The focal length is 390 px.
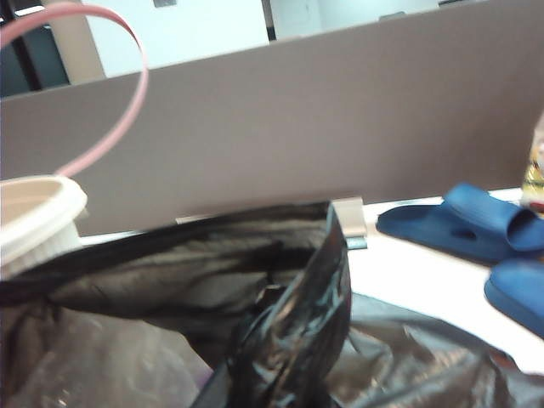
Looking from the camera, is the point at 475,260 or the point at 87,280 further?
the point at 475,260

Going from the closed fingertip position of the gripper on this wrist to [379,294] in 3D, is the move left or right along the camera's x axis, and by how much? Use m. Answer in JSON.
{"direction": "right", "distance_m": 0.146}

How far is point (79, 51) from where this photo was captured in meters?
2.107

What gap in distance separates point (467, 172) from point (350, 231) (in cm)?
23.0

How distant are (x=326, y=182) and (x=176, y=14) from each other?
1.763 m

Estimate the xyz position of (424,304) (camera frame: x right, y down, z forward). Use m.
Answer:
(0.183, 0.127, 0.482)

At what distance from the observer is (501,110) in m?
0.635

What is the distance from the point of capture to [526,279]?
0.448 meters

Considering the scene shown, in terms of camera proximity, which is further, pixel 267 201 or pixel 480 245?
pixel 267 201

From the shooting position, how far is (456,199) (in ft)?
1.806

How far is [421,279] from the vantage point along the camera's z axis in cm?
53.1

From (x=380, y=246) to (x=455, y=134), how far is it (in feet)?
0.768

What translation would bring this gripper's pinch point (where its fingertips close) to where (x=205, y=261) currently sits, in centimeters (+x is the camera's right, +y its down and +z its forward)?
(-2.1, -1.3, 6.3)

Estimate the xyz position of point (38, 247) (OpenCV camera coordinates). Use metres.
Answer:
(-0.157, 0.030, 0.257)

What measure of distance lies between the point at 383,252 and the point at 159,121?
474 millimetres

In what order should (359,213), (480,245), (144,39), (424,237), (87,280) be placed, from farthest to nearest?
(144,39)
(359,213)
(424,237)
(480,245)
(87,280)

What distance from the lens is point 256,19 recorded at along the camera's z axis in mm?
2315

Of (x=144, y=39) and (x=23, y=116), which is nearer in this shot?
(x=23, y=116)

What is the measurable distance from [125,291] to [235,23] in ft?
7.706

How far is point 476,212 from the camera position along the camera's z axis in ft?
1.737

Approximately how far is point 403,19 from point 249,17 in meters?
1.905

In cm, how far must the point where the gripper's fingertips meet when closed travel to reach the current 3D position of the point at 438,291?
46.6

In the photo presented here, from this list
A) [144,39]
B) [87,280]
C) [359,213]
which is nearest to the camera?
[87,280]

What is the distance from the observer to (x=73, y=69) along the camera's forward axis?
2.311m

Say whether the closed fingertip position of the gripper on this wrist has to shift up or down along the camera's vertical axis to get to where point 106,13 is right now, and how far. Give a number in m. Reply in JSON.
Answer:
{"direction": "up", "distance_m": 0.275}

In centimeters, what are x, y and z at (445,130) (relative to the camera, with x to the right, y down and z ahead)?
(28.8, -12.3, 66.2)

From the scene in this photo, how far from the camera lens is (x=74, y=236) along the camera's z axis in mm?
307
